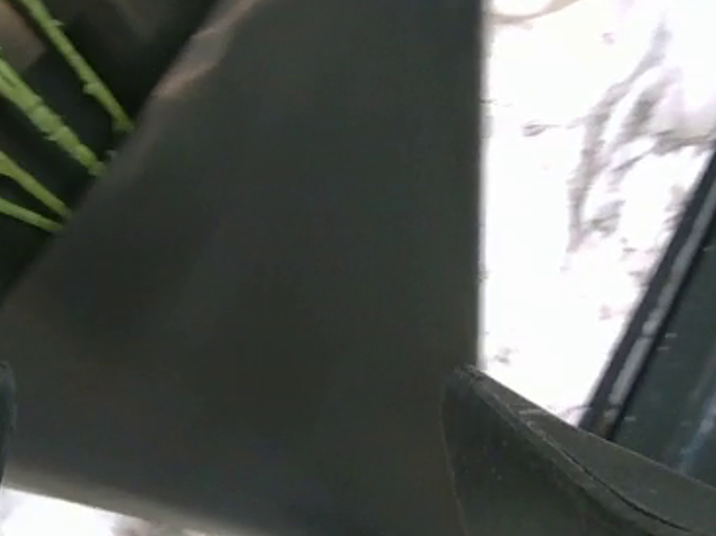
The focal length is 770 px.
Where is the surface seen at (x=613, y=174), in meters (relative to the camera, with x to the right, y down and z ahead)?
(0.141, -0.052, 0.448)

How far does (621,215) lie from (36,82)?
12.80 inches

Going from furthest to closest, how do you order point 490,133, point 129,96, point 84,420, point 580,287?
1. point 580,287
2. point 490,133
3. point 129,96
4. point 84,420

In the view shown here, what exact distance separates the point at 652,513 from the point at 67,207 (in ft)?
0.814

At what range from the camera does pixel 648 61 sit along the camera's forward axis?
0.453 meters

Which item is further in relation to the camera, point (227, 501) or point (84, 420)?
point (227, 501)

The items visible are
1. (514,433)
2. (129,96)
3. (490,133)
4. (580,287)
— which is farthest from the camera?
(580,287)

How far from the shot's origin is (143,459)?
23.8cm

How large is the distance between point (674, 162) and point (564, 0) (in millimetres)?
123

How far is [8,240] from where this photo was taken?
266mm

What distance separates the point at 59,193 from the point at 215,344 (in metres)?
0.095

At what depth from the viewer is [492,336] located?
0.417m

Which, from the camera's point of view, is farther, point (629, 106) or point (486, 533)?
point (629, 106)

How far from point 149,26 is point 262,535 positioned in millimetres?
204

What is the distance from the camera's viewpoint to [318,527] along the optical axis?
0.299 meters

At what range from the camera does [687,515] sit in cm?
8.1

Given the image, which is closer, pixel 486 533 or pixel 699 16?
pixel 486 533

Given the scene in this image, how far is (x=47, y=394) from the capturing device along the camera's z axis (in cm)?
20.6

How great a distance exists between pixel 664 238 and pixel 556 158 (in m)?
0.098

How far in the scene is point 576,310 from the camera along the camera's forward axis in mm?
446

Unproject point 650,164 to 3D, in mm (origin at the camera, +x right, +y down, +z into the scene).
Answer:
(166, -59, 463)

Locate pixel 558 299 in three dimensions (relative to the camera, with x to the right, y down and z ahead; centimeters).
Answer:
(10.9, 1.7, 43.8)

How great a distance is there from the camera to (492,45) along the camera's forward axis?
397mm
